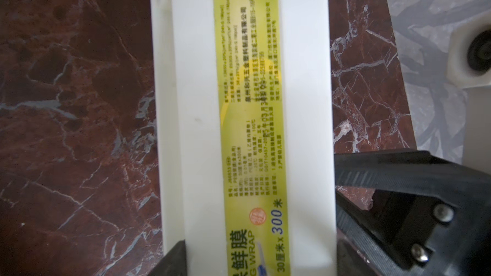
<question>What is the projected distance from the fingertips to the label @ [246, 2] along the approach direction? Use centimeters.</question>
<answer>3.8</answer>
